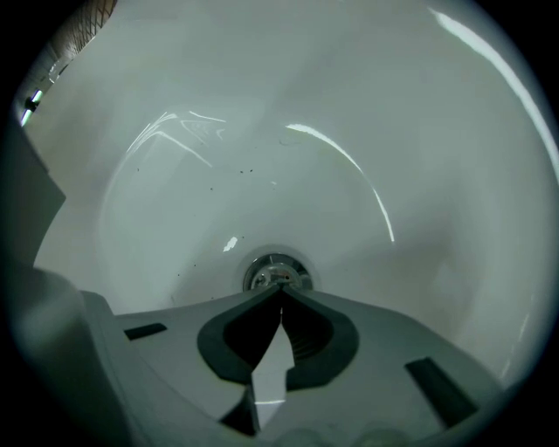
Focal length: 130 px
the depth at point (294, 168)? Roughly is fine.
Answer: 15 cm
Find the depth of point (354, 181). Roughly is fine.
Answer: 14 cm
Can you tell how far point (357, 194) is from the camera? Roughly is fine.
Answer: 14 cm
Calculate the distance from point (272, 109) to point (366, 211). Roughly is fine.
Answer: 18 cm
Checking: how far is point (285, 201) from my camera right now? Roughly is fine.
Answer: 15 cm
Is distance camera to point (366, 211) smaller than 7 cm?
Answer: no
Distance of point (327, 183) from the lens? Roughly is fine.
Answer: 14 cm
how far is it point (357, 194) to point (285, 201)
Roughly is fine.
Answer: 8 cm
